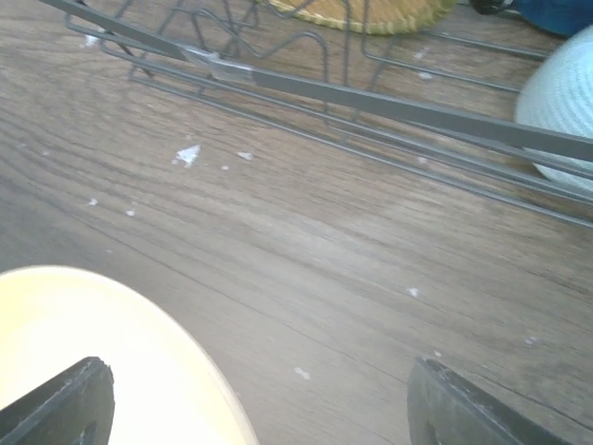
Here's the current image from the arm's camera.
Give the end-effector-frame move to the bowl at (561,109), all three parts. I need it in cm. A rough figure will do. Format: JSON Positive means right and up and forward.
{"right_cm": 15, "up_cm": 4, "forward_cm": 14}

